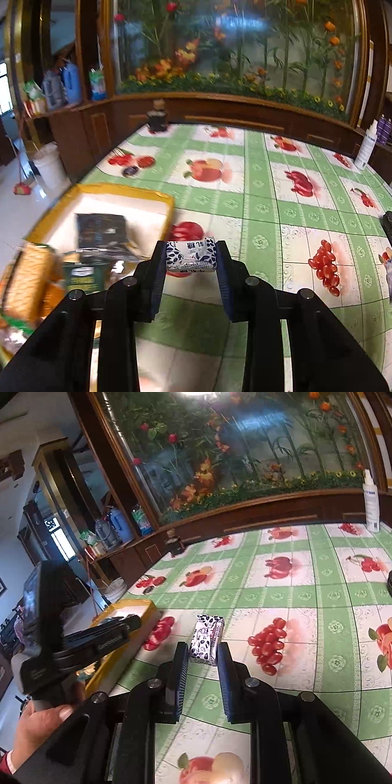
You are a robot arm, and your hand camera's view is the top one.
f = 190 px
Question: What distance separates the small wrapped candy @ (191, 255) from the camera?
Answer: 11.4 cm.

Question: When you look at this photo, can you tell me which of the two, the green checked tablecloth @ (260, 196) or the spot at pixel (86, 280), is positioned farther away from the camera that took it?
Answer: The green checked tablecloth @ (260, 196).

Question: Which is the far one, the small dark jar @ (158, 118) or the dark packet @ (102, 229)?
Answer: The small dark jar.

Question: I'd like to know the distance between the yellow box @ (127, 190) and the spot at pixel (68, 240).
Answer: 12.1 cm.

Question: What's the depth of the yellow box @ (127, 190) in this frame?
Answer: 25.7 cm.

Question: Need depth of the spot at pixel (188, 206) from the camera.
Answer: 29.2 cm.

